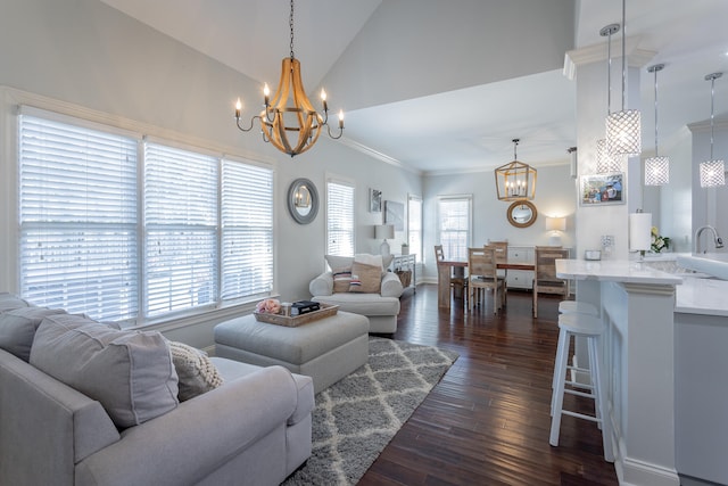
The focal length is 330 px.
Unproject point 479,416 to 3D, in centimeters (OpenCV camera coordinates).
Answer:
(80, 119, 228)

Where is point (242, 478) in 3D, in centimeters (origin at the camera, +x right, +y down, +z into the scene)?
(-50, 97, 136)

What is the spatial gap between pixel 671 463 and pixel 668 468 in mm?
27

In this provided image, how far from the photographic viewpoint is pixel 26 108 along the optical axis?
2.15m

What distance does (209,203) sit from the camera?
3340 mm

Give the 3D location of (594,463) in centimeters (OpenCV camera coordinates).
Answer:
(126, 121, 181)

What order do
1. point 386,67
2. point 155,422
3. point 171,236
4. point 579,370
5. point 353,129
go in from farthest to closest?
point 353,129
point 386,67
point 171,236
point 579,370
point 155,422

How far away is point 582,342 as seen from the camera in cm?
277

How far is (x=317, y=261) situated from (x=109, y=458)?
12.9 feet

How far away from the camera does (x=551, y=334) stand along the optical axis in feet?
13.3

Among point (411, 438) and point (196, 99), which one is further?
point (196, 99)

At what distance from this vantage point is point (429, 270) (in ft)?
27.0

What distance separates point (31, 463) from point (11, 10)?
105 inches

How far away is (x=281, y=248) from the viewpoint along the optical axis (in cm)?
424

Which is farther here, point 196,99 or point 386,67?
point 386,67

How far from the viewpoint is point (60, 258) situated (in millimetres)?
2316

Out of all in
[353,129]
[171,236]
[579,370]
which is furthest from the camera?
[353,129]

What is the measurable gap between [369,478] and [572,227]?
6.91m

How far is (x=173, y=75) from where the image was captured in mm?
2986

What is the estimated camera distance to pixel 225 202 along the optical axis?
3.50 meters

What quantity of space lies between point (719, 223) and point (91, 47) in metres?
7.21

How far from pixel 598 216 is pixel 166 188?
3.75m
